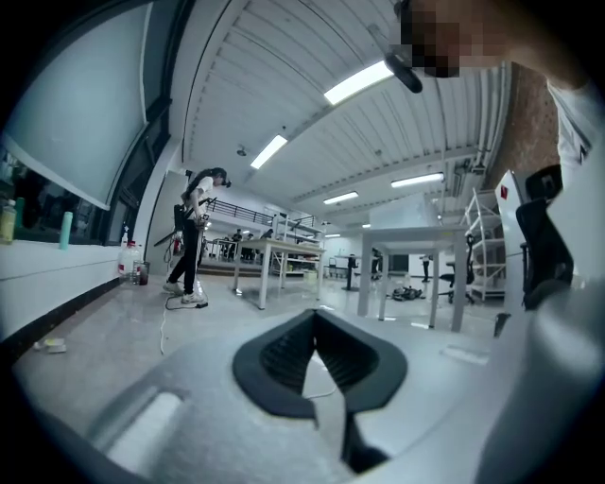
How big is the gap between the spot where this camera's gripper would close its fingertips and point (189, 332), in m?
1.032

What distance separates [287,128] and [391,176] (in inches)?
100.98

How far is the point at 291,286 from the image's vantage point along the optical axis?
2666 mm

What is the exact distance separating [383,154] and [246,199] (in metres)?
5.079

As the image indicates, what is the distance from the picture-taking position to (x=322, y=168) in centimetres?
315.6

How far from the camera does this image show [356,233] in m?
4.464

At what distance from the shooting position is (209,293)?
1448 mm

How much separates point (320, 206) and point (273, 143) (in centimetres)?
291.2

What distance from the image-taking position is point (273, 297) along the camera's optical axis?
70.87 inches

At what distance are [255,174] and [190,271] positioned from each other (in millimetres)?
3000

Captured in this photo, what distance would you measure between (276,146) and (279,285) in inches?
99.47

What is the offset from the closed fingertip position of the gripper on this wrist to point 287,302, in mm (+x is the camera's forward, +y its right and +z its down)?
(1562, -259, 710)

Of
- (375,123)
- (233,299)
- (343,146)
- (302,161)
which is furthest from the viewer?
(302,161)

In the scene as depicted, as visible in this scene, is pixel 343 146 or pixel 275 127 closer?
pixel 275 127

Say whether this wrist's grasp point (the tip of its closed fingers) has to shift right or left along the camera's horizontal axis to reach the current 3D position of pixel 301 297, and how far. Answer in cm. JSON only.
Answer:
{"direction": "left", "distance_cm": 11.1}

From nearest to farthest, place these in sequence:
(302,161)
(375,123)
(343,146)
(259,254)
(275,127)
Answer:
(375,123), (275,127), (343,146), (302,161), (259,254)

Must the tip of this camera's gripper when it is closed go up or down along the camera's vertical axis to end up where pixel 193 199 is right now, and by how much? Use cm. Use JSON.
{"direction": "up", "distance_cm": 41.6}

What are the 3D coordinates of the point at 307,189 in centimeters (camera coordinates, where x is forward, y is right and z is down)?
(413.3, -1.5, -151.9)

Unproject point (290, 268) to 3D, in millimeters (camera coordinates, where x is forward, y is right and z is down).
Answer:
(4123, -513, 844)

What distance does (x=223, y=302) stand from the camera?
1302mm

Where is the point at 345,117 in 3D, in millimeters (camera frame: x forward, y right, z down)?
(1788, 580, -1914)

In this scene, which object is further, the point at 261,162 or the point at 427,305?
the point at 261,162

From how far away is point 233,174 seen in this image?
3.458 metres

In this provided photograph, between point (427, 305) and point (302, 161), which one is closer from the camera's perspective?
point (427, 305)

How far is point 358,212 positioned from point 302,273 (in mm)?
2736

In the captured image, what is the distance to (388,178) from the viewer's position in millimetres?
3119

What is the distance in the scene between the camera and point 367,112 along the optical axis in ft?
5.294
